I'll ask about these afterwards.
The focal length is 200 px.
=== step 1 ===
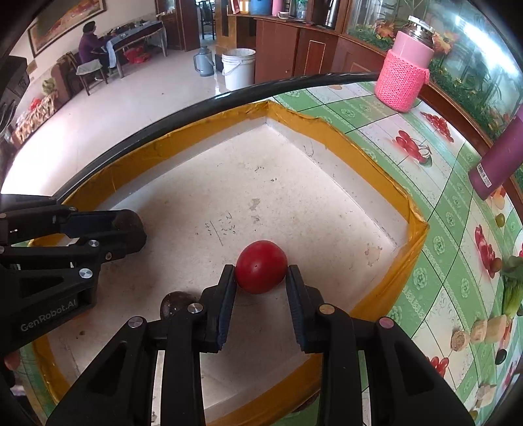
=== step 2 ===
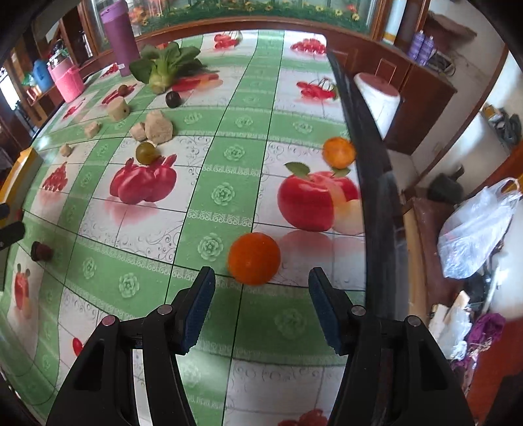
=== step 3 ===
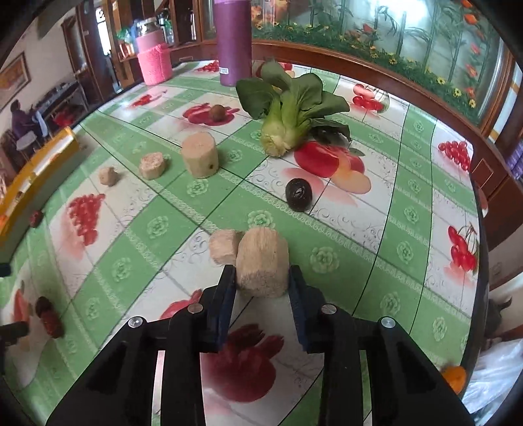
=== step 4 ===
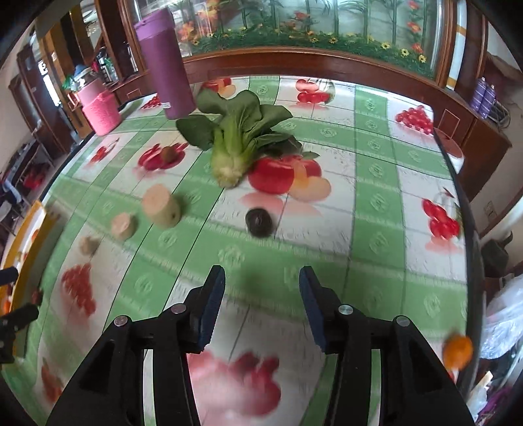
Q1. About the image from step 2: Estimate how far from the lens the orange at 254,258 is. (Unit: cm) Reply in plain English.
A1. The camera is 12.3 cm from the orange at 254,258.

